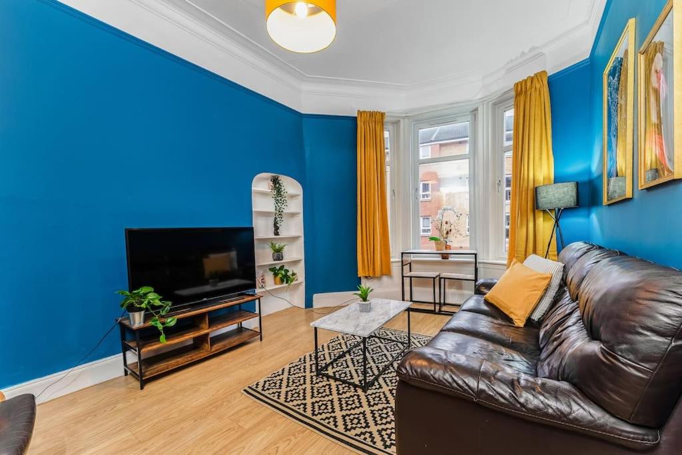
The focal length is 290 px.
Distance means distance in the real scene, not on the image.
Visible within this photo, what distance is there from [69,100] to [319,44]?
1877 mm

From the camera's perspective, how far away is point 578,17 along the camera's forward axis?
2.77 meters

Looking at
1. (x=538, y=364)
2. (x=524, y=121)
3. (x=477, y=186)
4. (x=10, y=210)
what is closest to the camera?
(x=538, y=364)

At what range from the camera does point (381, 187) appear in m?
4.16

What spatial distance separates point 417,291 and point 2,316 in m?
4.10

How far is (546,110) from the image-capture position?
123 inches

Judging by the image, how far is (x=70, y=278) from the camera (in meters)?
2.08

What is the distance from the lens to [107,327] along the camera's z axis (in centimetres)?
226

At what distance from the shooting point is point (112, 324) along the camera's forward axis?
2285mm

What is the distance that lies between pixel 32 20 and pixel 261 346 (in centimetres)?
302

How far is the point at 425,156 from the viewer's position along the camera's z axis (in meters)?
4.39

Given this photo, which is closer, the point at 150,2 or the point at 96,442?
the point at 96,442

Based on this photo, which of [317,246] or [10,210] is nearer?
[10,210]

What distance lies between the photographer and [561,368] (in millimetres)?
1102

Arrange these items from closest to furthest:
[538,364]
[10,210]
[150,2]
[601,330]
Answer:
[601,330], [538,364], [10,210], [150,2]

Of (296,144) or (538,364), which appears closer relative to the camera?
(538,364)

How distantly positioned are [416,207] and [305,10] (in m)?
3.14

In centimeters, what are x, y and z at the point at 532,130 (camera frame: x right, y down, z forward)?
(214, -108, 320)

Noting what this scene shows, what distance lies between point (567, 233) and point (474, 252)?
3.27ft

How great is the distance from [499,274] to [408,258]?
3.95 ft

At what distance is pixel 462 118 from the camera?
4145mm

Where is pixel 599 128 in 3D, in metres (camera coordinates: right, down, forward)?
(2.26, -0.86, 2.50)

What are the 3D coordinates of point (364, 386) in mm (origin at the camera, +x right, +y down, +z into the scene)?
(167, 1122, 2029)
